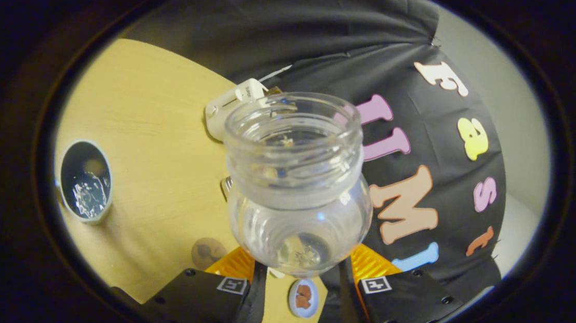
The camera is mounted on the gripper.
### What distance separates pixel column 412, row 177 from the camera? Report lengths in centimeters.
roughly 58.1 cm

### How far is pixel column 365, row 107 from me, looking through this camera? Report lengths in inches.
roughly 27.5 in

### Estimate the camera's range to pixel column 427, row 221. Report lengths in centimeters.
roughly 52.0 cm

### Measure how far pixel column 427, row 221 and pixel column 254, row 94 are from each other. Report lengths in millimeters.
roughly 862 mm

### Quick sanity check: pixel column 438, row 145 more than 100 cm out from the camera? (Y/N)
N

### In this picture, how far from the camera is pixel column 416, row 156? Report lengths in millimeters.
roughly 587 mm

